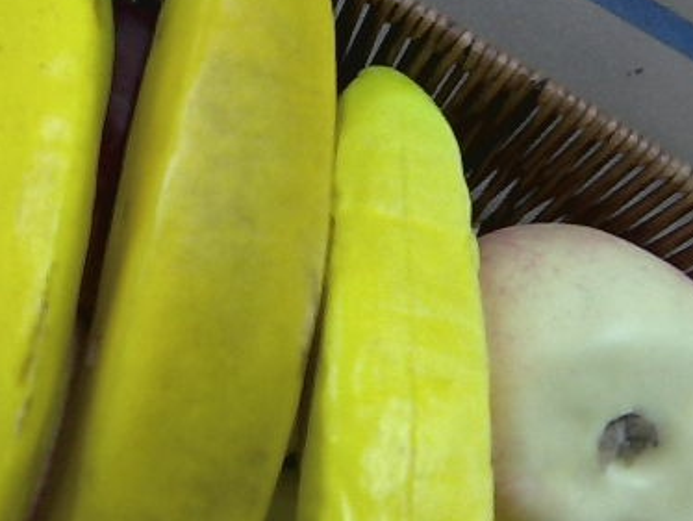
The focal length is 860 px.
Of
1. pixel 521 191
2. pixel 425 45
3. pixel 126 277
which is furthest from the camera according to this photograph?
pixel 521 191

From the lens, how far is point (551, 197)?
0.783 feet

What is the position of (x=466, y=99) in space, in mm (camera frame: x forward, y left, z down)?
(223, -31, -42)

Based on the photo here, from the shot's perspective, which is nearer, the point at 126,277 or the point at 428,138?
the point at 126,277

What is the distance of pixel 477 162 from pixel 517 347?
0.072 meters

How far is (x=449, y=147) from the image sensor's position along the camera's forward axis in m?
0.186

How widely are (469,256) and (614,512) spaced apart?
6.2cm

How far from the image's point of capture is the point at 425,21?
0.211 metres

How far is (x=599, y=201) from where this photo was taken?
23.4cm

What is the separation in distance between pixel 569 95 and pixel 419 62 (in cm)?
3.8

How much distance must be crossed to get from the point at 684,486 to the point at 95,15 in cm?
15.4

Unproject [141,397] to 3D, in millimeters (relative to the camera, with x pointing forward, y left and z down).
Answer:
(145, 35, 23)

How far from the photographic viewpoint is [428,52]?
21.6 centimetres

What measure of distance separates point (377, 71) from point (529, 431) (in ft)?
0.287

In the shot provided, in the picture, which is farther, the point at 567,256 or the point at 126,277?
the point at 567,256

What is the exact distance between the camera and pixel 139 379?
0.145 metres

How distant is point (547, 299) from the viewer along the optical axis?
0.185 meters

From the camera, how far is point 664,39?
0.869 ft

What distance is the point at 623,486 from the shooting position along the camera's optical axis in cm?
18.5

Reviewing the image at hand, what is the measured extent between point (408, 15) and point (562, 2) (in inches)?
2.87

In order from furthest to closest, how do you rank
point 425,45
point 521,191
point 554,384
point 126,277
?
point 521,191, point 425,45, point 554,384, point 126,277

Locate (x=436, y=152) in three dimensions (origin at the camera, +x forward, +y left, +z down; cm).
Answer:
(18.1, -1.9, -2.3)

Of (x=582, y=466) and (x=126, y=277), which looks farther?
(x=582, y=466)
